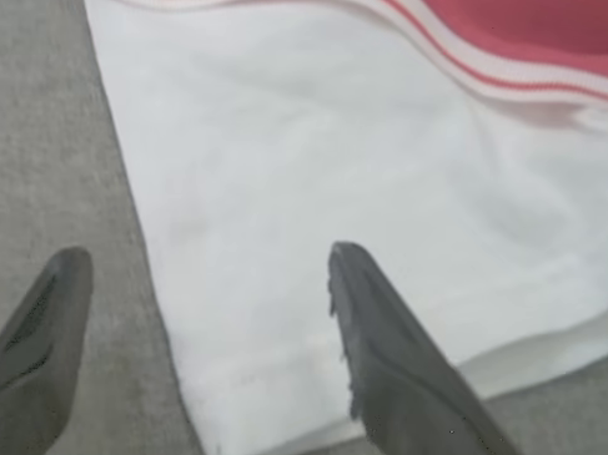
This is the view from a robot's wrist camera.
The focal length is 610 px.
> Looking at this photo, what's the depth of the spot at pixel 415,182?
Roughly 14.9 cm
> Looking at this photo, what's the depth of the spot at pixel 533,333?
Roughly 13.6 cm
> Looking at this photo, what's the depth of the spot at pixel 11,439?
Roughly 6.8 cm
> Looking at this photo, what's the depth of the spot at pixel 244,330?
Roughly 11.8 cm
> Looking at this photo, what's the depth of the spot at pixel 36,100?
Roughly 13.0 cm
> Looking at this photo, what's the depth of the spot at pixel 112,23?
Roughly 14.6 cm
